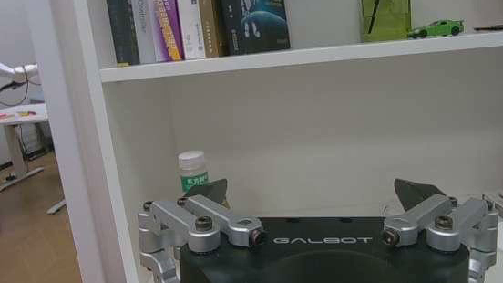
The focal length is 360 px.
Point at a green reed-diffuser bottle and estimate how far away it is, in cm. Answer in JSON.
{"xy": [385, 7], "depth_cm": 66.2}
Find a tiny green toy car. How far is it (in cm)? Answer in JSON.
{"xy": [444, 27], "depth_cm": 45.6}
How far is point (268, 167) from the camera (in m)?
0.754
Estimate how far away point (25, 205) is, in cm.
290.7
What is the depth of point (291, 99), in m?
0.729
